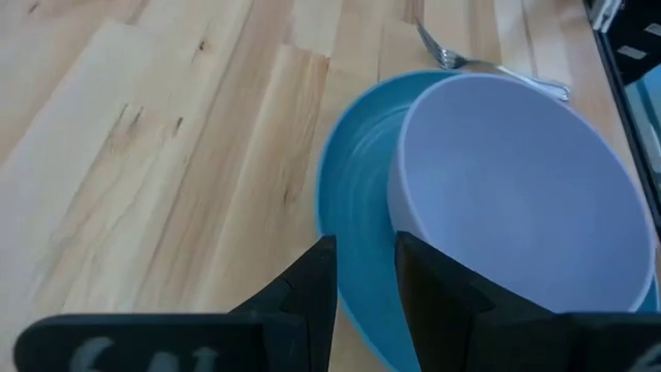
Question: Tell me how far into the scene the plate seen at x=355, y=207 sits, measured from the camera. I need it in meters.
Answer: Its depth is about 0.226 meters.

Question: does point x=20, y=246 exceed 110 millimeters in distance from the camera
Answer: Yes.

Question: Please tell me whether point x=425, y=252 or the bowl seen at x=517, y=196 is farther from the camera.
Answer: Farther: the bowl seen at x=517, y=196

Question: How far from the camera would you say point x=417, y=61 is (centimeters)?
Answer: 32.1 centimeters.

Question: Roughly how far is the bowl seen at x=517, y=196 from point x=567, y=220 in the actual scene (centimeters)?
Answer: That's roughly 3.4 centimeters.

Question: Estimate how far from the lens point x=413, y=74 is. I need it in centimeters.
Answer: 25.9 centimeters.

